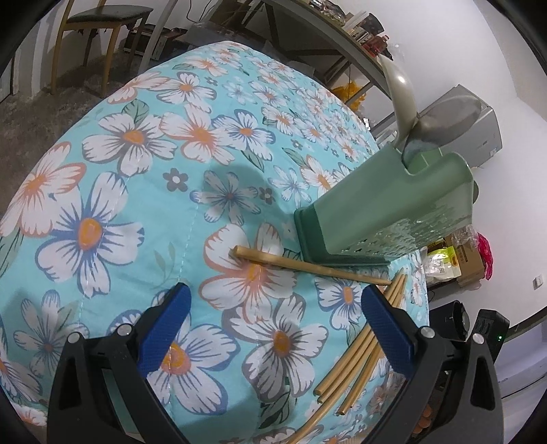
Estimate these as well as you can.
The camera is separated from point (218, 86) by 21 centimetres.
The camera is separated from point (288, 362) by 12 centimetres.
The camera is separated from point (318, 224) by 17 centimetres.
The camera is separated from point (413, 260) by 35 centimetres.
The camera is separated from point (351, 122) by 48 centimetres.
